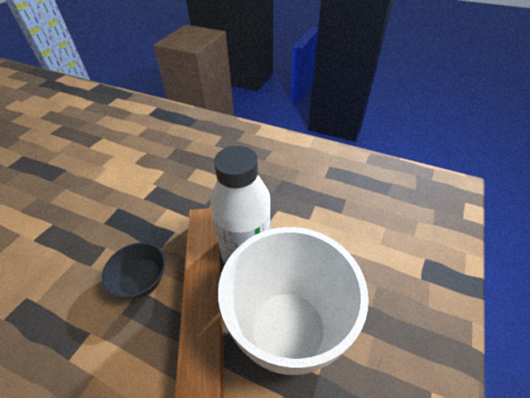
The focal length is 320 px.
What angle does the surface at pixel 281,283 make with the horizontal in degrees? around 72 degrees
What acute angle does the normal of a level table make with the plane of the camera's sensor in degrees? around 48 degrees
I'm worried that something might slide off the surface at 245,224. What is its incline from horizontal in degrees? around 89 degrees
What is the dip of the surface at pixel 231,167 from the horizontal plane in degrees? around 0 degrees
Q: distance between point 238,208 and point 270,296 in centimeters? around 10 centimetres
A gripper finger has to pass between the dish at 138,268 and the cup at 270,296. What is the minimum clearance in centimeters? around 7 centimetres
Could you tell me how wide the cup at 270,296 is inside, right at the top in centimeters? around 9 centimetres
